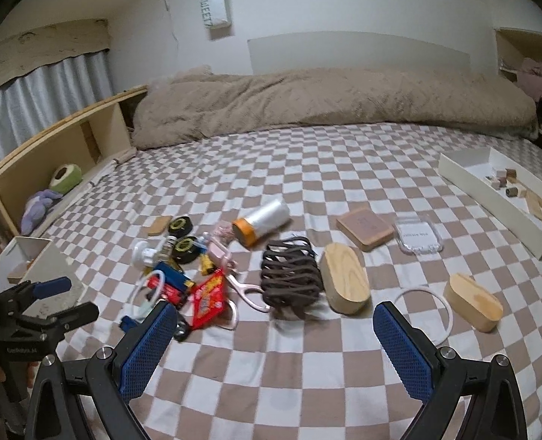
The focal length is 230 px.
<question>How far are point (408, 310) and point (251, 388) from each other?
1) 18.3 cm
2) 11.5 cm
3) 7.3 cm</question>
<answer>1)</answer>
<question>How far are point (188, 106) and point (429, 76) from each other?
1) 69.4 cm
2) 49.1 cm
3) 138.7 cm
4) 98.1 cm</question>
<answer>4)</answer>
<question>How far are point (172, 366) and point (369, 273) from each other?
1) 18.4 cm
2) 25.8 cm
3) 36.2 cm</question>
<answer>2)</answer>
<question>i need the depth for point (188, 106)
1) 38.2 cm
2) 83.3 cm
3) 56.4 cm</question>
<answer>2)</answer>
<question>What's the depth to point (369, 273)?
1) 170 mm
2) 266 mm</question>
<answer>2)</answer>
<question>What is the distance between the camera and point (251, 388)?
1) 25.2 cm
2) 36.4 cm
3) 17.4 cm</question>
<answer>3)</answer>
